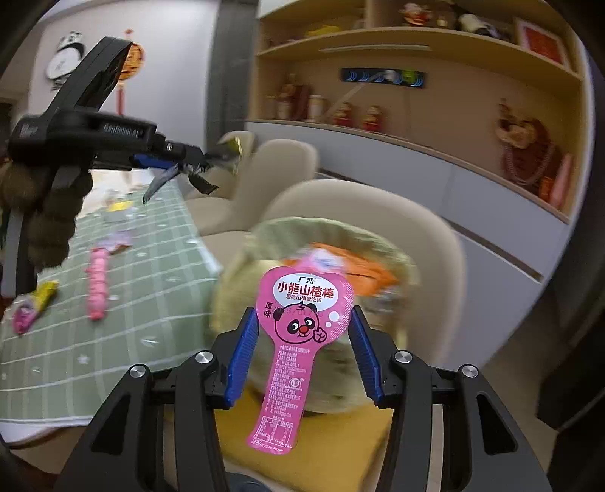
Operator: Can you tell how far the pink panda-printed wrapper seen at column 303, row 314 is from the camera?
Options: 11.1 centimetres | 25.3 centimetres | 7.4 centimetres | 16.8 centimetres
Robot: 11.1 centimetres
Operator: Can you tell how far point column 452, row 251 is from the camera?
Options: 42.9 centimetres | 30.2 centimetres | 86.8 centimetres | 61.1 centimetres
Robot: 30.2 centimetres
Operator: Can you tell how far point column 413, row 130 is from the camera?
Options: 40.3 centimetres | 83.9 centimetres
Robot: 83.9 centimetres
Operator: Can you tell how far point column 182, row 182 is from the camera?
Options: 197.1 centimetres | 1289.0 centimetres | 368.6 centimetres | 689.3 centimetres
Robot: 197.1 centimetres
